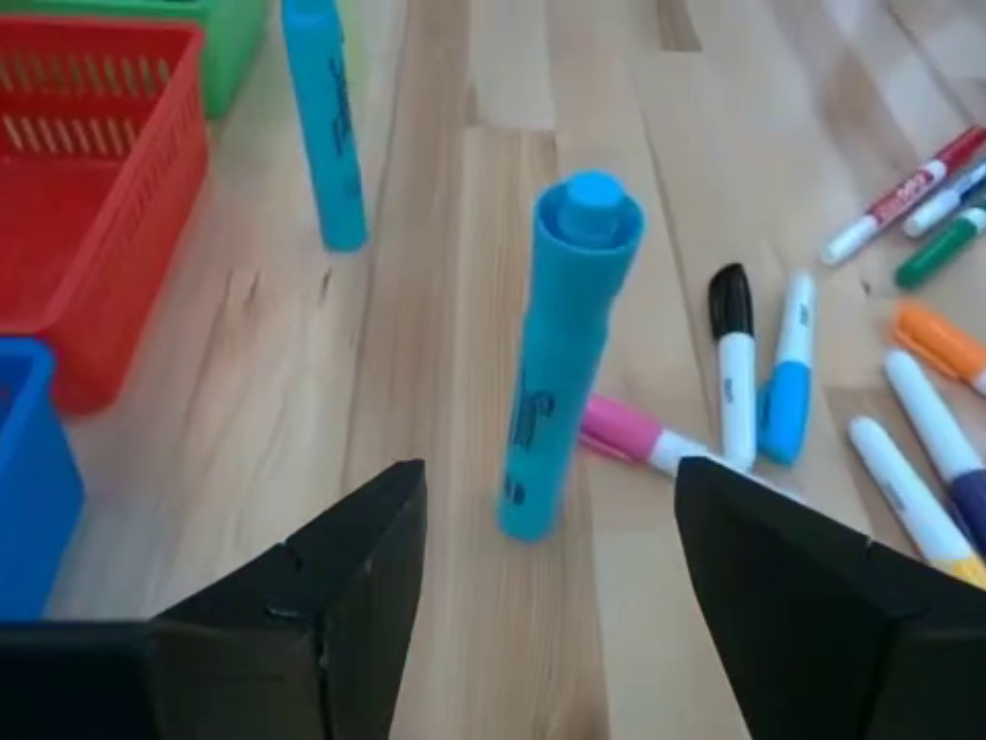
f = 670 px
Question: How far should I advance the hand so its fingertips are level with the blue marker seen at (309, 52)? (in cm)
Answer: 12.5 cm.

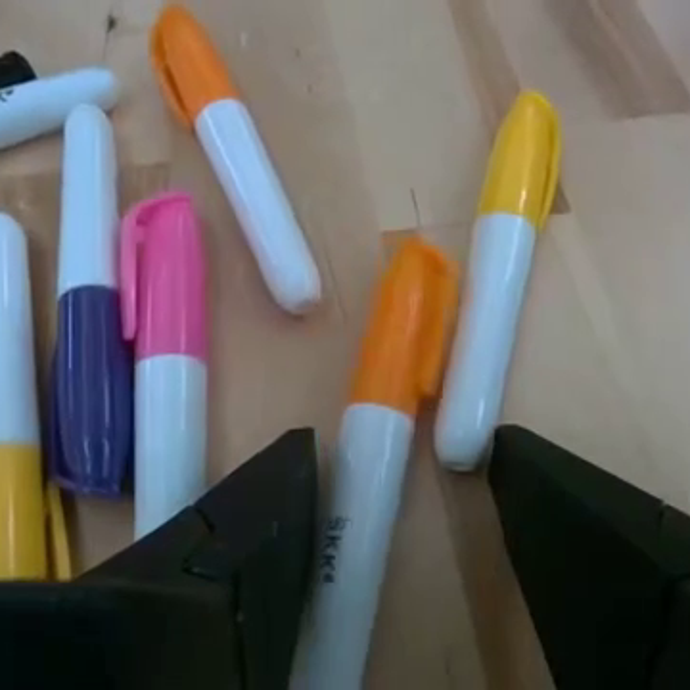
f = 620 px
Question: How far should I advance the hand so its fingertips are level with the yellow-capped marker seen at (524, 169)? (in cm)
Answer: 1.7 cm.

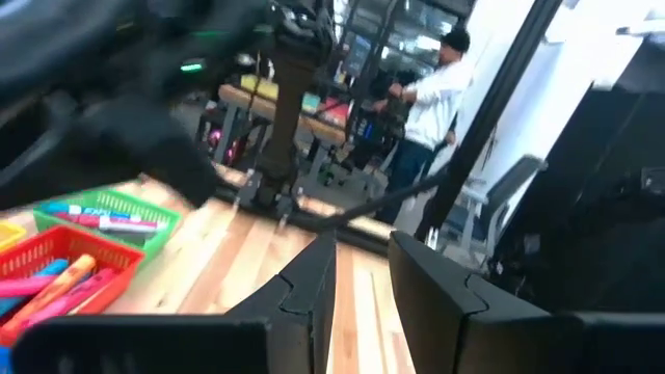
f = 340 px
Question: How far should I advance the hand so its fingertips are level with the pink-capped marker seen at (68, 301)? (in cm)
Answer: 18.7 cm.

